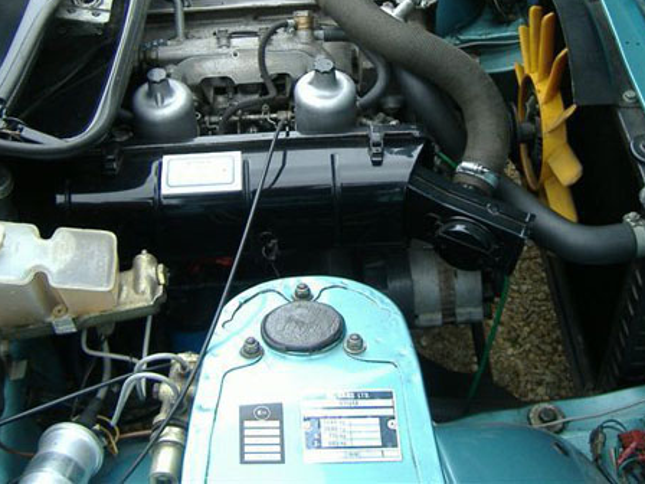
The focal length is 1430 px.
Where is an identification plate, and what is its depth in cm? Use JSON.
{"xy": [350, 427], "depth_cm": 144.0}
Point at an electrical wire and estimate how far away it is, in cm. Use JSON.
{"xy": [219, 310], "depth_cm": 159.5}
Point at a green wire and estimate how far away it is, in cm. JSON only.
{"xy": [488, 343], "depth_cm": 196.0}
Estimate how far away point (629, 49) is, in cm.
188.8
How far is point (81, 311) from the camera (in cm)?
161.2
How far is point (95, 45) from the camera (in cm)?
183.2
